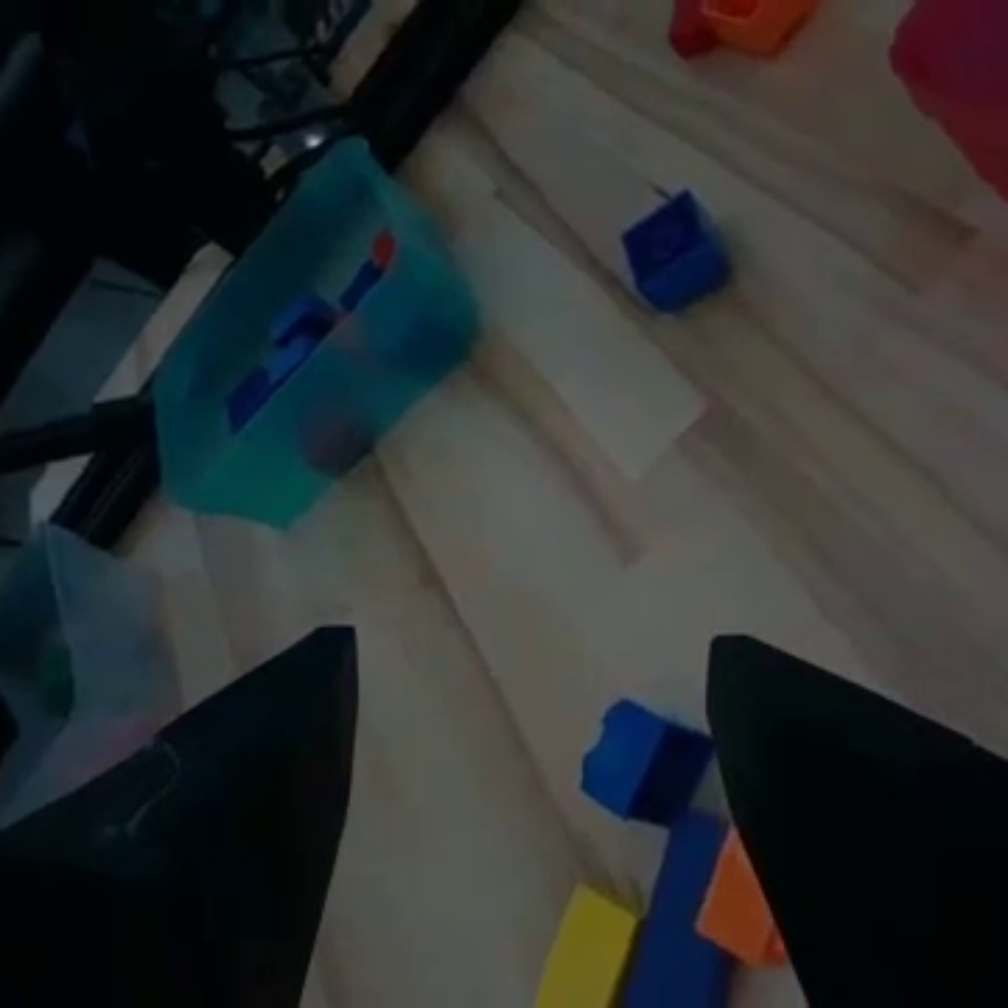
### If the photo is cropped starting at the lower edge, would the small blue block at <676, 247> be removed before the orange square block at <737, 925>?
No

### Sweeping upward from the bottom border of the picture, would the orange square block at <737, 925> be reached after the small blue block at <676, 247>?
No

### Suppose the small blue block at <676, 247> and the orange square block at <737, 925> were aligned directly in front of the lens, one behind the other. Which would be hidden, the orange square block at <737, 925> or the small blue block at <676, 247>?
The small blue block

